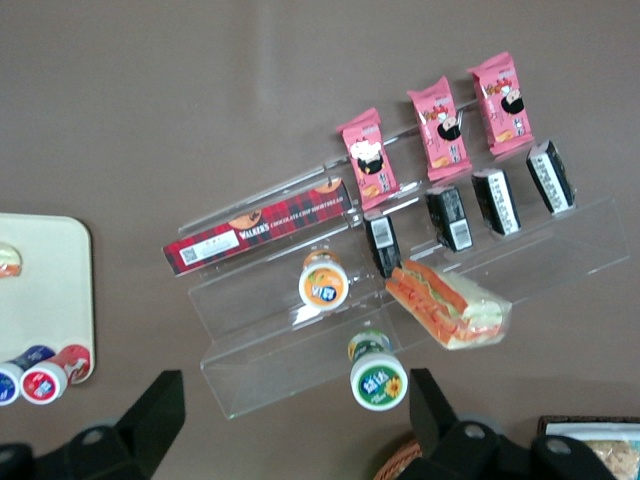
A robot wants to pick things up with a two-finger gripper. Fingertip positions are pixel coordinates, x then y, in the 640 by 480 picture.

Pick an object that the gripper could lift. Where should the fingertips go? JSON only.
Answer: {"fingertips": [[250, 202], [269, 247]]}

